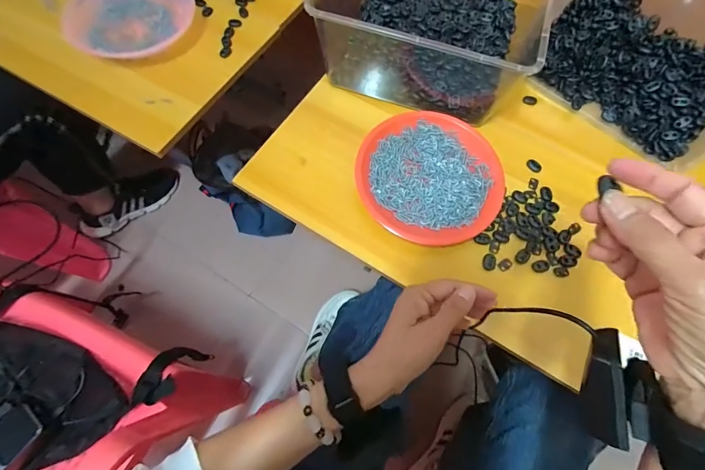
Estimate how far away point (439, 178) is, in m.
0.499
